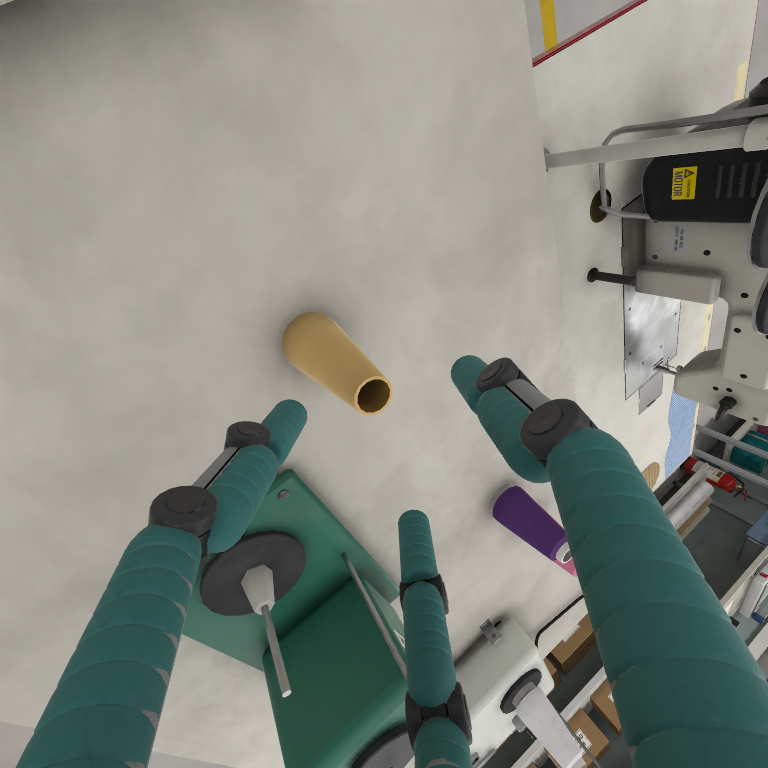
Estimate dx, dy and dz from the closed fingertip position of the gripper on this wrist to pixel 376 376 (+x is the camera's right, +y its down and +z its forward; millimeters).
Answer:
(-8, -34, 58)

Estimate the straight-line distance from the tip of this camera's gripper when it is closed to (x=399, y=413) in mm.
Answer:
237

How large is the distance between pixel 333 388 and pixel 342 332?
0.059 meters

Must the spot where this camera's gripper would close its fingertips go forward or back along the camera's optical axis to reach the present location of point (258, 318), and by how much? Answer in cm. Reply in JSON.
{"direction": "forward", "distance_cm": 12.7}

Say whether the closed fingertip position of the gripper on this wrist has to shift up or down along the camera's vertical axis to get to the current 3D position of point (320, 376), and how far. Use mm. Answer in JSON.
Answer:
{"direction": "up", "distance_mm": 35}

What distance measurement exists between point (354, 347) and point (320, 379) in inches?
1.29

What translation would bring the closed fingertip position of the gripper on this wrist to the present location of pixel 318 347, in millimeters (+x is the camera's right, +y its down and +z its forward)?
(-50, -56, 99)

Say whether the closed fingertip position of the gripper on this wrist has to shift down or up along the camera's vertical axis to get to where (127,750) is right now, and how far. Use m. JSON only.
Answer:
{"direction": "down", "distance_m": 0.020}

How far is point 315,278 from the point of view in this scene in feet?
0.989

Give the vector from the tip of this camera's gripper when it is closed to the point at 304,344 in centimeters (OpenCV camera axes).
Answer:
(-6.3, -5.9, 11.3)

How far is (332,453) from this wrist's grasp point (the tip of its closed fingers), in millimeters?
224

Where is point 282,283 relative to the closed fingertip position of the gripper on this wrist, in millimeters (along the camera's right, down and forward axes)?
(-83, -109, 126)

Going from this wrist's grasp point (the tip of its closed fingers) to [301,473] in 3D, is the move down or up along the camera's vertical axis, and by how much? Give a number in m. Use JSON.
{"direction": "down", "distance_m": 0.060}

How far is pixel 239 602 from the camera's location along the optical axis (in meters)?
0.363

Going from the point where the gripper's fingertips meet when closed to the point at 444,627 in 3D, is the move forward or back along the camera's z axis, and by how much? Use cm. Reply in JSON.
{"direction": "back", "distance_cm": 3.4}

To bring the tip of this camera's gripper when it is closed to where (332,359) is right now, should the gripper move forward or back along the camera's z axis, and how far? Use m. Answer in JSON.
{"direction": "forward", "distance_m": 0.083}

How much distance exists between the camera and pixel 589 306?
2.102 feet

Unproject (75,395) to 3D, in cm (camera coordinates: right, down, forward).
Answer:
(-21.2, 0.8, 25.2)

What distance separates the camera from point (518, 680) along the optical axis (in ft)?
2.165

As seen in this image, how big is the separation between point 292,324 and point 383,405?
4.63 inches
